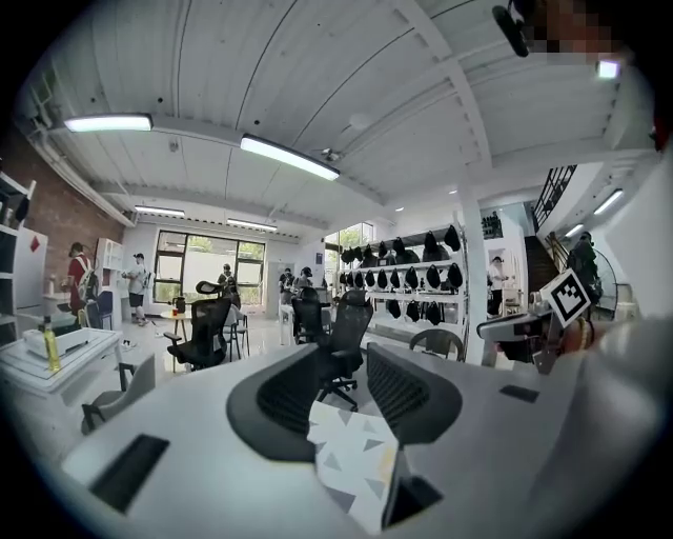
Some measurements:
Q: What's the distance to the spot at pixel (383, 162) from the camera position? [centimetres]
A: 194.4
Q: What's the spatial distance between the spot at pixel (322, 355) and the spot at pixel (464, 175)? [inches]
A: 117.6
